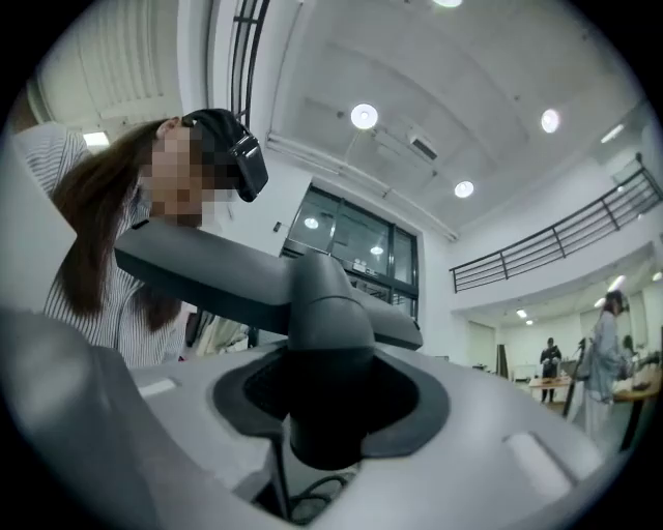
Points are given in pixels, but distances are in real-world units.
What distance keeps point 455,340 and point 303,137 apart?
6.961 metres

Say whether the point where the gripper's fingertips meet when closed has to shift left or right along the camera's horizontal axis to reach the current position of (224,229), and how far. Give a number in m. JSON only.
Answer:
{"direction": "left", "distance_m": 1.927}

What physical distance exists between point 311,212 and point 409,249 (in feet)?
10.280

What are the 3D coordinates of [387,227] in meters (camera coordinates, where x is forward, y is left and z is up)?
(4.443, -1.604, 1.088)

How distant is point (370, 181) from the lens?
3594 mm

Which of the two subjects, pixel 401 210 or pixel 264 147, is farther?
pixel 401 210

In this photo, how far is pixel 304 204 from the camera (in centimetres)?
359.8

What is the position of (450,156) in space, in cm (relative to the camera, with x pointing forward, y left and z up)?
(292.9, -291.8, 269.2)

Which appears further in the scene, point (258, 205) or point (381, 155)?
point (381, 155)

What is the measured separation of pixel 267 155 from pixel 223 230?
7.499ft

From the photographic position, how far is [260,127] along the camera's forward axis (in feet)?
8.022

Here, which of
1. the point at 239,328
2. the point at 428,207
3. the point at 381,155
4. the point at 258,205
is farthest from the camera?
the point at 428,207

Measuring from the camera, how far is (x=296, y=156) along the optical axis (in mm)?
3348

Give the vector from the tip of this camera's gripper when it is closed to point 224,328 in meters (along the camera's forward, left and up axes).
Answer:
(1.755, 1.548, -0.870)

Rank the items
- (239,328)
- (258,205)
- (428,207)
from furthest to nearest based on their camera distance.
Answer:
(428,207) > (258,205) > (239,328)

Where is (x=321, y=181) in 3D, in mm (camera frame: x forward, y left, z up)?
(3619, 305, 2044)

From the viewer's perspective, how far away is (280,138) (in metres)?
3.022

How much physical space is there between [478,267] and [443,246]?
137.1 cm

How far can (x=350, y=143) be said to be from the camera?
3.326 m

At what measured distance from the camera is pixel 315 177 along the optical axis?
3.554 meters

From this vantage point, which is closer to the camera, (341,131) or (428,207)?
(341,131)

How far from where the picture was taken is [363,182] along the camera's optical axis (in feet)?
11.984

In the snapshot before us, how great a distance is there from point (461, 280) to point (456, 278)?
7.47 inches

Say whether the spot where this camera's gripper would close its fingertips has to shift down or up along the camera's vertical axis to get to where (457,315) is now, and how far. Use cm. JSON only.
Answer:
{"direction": "down", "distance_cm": 151.0}

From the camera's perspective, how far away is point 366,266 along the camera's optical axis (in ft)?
12.091

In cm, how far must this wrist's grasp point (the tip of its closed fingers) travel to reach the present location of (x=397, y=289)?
387.7

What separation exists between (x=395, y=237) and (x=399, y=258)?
62.1cm
